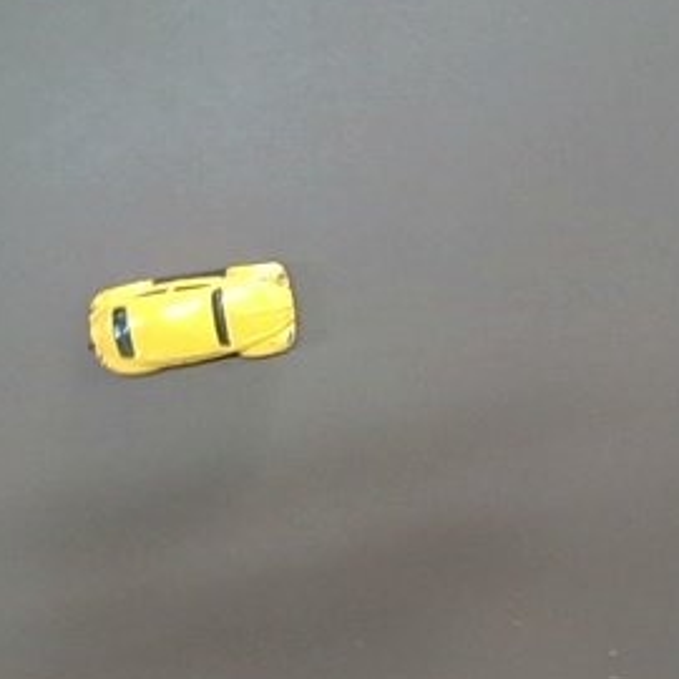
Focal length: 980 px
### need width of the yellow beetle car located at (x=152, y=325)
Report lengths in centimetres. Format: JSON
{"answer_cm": 4.4}

